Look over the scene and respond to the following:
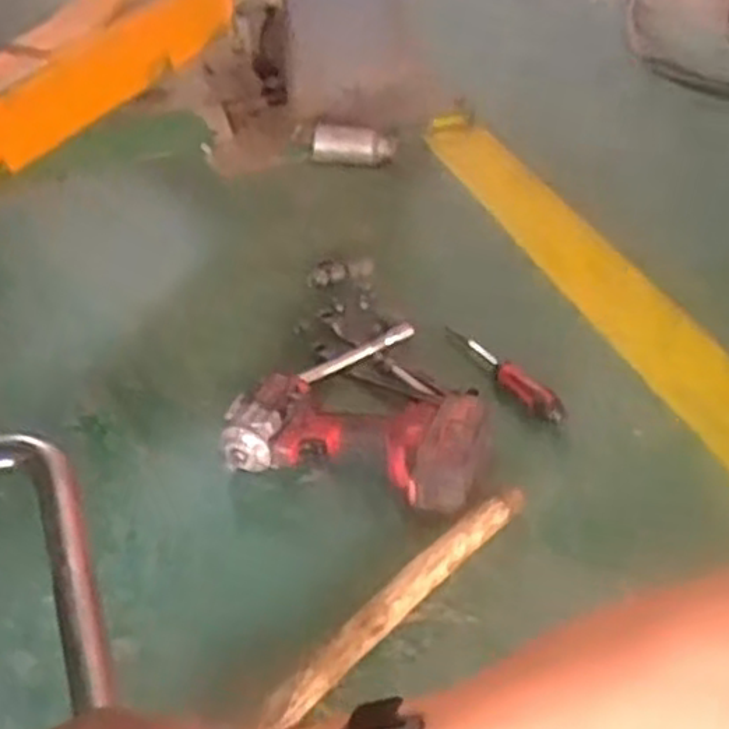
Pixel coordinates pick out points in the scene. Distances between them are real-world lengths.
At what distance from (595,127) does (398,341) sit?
68.9cm

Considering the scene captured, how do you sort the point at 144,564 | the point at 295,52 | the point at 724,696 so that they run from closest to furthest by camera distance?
1. the point at 724,696
2. the point at 144,564
3. the point at 295,52

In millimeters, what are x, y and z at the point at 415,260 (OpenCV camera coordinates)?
(74, -149, 1375)

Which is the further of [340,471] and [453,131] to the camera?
[453,131]

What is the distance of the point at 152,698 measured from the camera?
80.3 centimetres

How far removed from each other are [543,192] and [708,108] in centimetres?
39.4

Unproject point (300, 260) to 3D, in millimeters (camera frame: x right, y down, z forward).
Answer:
(-87, -140, 1293)

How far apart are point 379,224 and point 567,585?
70.1 centimetres

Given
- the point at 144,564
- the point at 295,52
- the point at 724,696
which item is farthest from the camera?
the point at 295,52

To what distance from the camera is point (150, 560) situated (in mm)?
908

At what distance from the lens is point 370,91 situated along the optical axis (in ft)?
5.115

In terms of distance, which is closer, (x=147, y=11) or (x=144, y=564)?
(x=144, y=564)

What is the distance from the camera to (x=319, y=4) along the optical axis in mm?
1419

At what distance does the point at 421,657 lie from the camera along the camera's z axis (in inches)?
31.92

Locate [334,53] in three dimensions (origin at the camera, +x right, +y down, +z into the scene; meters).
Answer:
(-0.046, -0.477, 1.491)

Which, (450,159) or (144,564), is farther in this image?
(450,159)

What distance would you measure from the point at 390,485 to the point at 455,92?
2.788 feet

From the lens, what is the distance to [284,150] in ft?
5.147

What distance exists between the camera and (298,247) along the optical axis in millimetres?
1321

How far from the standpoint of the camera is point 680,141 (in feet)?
5.263

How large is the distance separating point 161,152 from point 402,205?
1.351 ft

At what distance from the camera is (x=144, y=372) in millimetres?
1127

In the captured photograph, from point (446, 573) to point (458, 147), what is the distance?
34.35 inches
